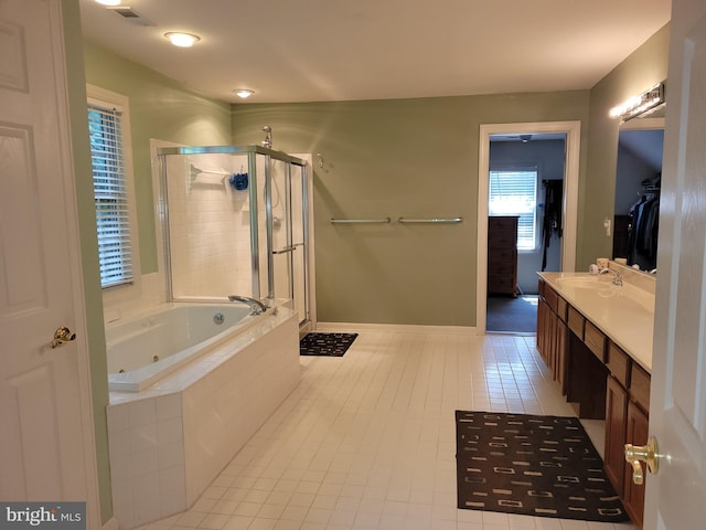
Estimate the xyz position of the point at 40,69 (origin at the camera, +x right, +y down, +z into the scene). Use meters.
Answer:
(-1.05, -0.66, 1.68)

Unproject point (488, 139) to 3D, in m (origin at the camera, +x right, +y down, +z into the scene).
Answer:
(1.33, -1.23, 4.93)

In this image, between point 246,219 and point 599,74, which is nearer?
point 599,74

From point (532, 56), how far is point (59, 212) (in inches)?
128

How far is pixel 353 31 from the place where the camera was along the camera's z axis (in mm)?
3068

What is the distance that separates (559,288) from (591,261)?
52.2 inches

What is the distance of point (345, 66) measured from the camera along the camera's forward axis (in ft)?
12.6

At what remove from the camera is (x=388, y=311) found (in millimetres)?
5297

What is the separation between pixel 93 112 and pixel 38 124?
1723 millimetres

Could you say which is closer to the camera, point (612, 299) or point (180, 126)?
point (612, 299)

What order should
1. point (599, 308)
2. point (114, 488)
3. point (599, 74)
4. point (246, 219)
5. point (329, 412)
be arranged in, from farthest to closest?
point (246, 219), point (599, 74), point (329, 412), point (599, 308), point (114, 488)

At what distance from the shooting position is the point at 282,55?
357cm

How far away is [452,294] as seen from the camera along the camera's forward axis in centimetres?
514

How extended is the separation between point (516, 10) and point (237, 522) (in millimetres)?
2911

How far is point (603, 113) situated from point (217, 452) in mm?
3909

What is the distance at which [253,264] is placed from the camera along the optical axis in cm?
392

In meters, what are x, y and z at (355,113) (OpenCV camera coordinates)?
(0.03, -1.54, 5.09)

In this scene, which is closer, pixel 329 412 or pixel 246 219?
pixel 329 412

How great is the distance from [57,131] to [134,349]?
2.04 m

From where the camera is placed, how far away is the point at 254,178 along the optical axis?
12.7 feet

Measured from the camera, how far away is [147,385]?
2250mm

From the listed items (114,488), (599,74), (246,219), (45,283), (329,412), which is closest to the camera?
(45,283)

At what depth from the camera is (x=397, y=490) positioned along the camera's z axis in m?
2.38
